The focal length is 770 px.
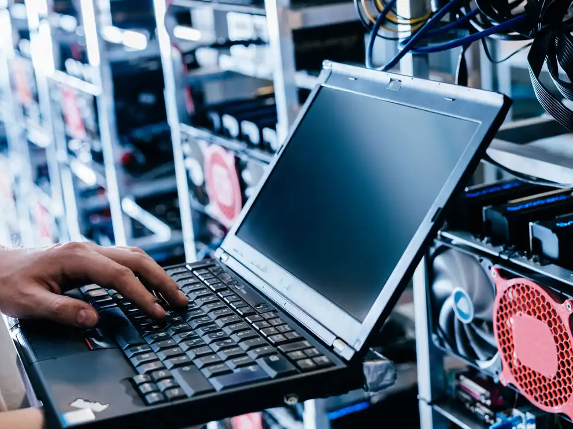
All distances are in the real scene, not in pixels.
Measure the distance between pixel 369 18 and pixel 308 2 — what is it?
48 centimetres

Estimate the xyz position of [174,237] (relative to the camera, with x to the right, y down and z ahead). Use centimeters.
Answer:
(-35, 7, 238)

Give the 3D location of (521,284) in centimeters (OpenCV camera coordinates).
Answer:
(26, 8, 85)

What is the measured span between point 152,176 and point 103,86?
0.35 meters

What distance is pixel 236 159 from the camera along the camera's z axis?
1650 millimetres

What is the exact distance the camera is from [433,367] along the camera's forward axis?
109 cm

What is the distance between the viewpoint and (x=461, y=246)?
96 centimetres

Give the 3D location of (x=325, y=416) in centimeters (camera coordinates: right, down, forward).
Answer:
(7, 36, 138)

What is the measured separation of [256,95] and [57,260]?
42.9 inches

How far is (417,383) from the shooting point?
4.79ft

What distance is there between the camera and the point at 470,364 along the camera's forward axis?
1027mm

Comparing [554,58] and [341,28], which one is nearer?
[554,58]

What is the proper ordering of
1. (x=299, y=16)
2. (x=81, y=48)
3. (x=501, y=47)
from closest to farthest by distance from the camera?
(x=299, y=16) → (x=501, y=47) → (x=81, y=48)

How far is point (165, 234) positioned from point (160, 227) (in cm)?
3

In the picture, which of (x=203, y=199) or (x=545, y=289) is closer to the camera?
(x=545, y=289)

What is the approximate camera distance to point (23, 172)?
3425 mm

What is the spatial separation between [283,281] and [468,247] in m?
0.25

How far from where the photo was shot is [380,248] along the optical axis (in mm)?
749

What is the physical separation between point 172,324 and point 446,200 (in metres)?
0.32

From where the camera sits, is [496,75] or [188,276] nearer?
[188,276]

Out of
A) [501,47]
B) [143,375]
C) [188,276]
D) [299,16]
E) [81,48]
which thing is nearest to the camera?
[143,375]

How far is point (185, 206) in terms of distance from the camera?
6.37 feet

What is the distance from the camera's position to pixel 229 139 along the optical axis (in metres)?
1.64
